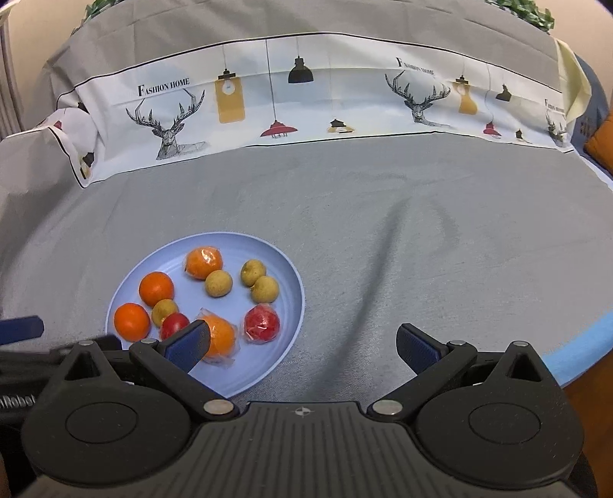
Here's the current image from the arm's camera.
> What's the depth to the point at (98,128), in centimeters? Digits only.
50.9
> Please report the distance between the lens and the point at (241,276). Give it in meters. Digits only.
0.284
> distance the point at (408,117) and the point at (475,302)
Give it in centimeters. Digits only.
55.1
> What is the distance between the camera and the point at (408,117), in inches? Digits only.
24.8
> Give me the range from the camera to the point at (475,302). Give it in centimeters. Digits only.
26.3
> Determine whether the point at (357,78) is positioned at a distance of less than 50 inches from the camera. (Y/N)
Y
